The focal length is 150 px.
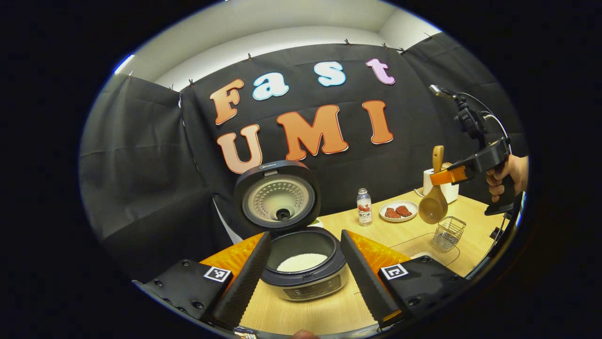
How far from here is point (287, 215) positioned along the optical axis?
41.0 centimetres

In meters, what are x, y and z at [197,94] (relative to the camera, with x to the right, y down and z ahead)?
(-0.807, -0.690, 0.805)

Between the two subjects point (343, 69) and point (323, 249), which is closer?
point (323, 249)

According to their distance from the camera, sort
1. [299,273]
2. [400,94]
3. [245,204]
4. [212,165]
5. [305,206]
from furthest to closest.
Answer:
[212,165] → [400,94] → [305,206] → [245,204] → [299,273]

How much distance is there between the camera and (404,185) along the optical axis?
759 mm

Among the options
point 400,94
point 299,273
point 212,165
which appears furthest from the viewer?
point 212,165

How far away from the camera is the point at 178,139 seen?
768mm

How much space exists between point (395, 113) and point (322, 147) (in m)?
0.501

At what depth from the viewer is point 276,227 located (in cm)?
41.5

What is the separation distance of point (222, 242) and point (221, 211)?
0.270 m

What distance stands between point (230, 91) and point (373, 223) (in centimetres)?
120.1

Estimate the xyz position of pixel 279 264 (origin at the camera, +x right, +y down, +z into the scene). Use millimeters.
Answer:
(-66, 314, 372)

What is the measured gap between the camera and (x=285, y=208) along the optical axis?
1.348ft

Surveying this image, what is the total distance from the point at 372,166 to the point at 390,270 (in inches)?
31.38

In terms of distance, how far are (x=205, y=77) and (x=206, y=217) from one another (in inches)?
47.24

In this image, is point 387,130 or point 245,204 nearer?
point 245,204

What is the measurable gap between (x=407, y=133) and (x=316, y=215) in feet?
2.476

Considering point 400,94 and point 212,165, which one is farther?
point 212,165

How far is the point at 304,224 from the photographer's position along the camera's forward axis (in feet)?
1.438

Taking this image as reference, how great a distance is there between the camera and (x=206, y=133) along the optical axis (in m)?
0.882

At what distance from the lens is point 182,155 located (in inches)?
30.93

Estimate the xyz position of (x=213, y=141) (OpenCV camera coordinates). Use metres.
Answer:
(-0.597, -0.245, 0.886)

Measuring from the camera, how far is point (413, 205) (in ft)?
1.911
